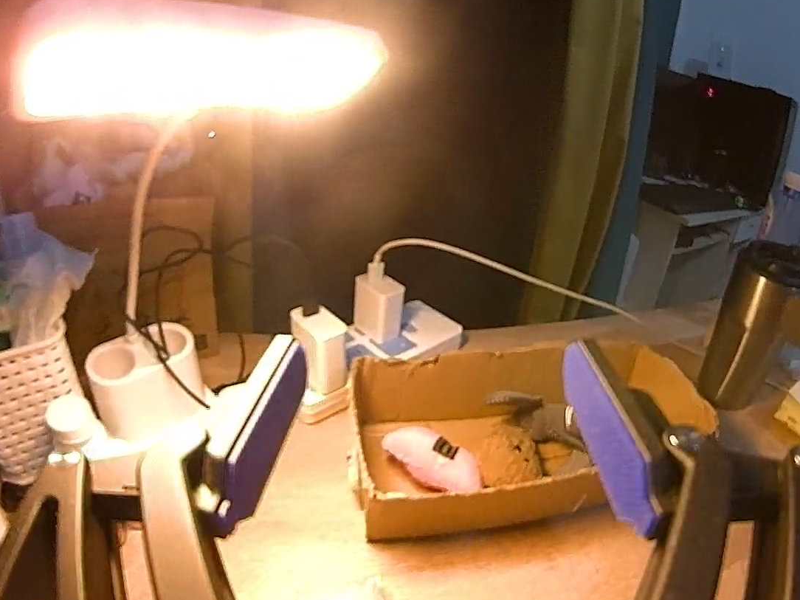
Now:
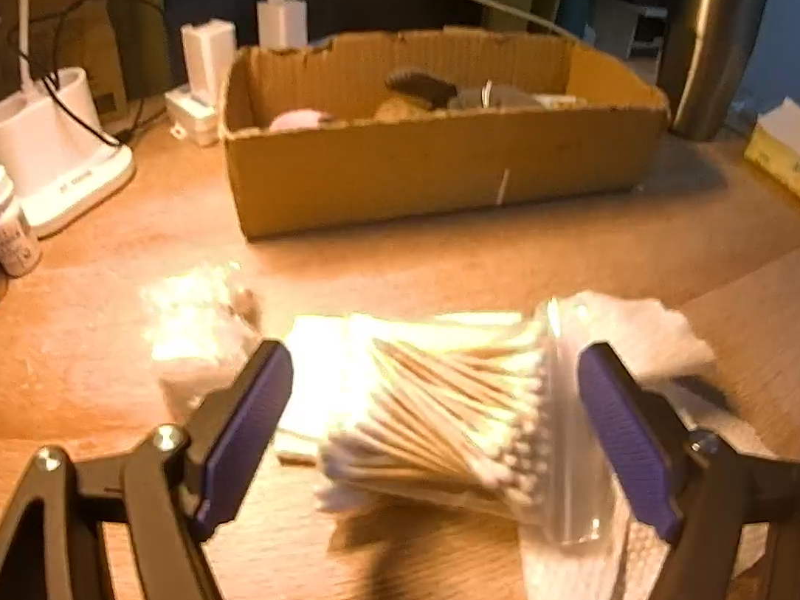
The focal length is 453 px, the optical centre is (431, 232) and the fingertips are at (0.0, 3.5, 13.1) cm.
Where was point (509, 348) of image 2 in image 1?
out of view
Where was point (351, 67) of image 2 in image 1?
[453, 378]
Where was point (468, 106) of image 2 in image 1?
[551, 423]
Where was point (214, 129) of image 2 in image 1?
[320, 414]
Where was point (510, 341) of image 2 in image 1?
out of view
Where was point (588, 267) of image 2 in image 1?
[639, 563]
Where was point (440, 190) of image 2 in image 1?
[532, 512]
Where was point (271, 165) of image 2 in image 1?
[408, 510]
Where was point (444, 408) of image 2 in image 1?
out of view
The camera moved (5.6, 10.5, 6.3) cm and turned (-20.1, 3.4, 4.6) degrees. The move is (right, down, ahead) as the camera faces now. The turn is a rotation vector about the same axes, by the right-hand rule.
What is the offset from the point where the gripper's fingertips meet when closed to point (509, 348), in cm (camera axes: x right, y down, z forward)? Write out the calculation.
Match in image 1: out of view, so can't triangulate
Depth: about 14.2 cm
Right of the camera: about 2.5 cm
Down from the camera: about 3.8 cm
Offset = (right, down, depth) - fingertips = (2.5, 3.8, 14.2) - (0.0, 3.5, 13.1) = (2.5, 0.3, 1.1) cm
Would the fingertips close on that exact spot? maybe
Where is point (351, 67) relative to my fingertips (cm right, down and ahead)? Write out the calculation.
Match in image 1: (453, 378)
Lens distortion: too large to triangulate
Depth: about 30.1 cm
Right of the camera: about -5.6 cm
Down from the camera: about -11.7 cm
Offset = (right, down, depth) - fingertips = (-5.6, -11.7, 30.1) - (0.0, 3.5, 13.1) = (-5.6, -15.2, 17.0) cm
Would the fingertips close on that exact spot? no
